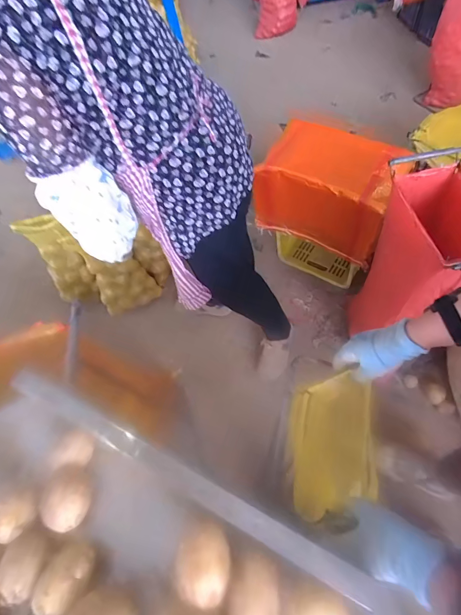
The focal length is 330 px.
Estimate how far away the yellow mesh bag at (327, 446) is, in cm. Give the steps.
Endpoints: (329, 377), (338, 515)
True size ≈ 20.7 cm
Size in the image = √((338 − 329)² + (515 − 377)²) = 138 px
Distance from the camera = focal length × true size / size in the image = 330 × 20.7 / 138 = 49.5 cm
